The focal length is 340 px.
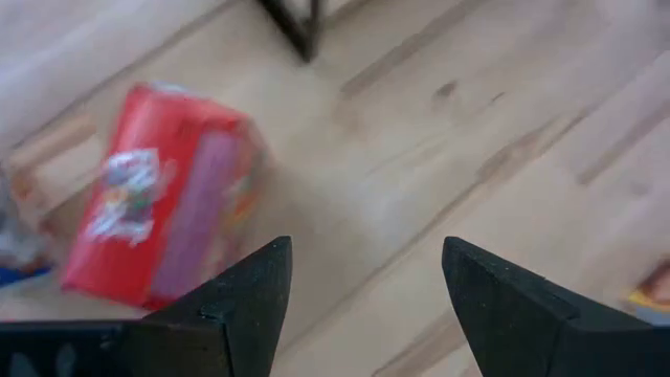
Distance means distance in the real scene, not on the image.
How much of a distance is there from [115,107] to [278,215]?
128 mm

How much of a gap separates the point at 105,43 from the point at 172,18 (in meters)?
0.046

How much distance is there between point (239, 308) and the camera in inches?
2.52

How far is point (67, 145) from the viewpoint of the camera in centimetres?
21.6

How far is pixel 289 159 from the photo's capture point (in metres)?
0.235

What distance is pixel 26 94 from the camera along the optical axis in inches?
8.40

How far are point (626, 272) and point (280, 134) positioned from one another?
292 mm

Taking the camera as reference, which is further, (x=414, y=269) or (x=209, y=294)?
(x=414, y=269)

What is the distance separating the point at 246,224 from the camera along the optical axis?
0.230 meters

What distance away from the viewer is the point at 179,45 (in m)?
0.227

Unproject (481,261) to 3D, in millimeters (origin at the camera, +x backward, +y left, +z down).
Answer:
(-85, -36, 17)

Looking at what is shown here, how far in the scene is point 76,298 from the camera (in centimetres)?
21.4

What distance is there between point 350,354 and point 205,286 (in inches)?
7.62

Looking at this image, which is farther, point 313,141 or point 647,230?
point 647,230

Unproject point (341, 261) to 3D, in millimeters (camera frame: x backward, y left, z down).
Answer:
(-238, -3, 49)

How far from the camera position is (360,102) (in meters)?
0.243

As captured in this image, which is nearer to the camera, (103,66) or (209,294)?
(209,294)

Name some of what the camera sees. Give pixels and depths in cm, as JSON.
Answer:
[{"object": "blurred red cereal box", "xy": [157, 199], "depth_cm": 10.6}]
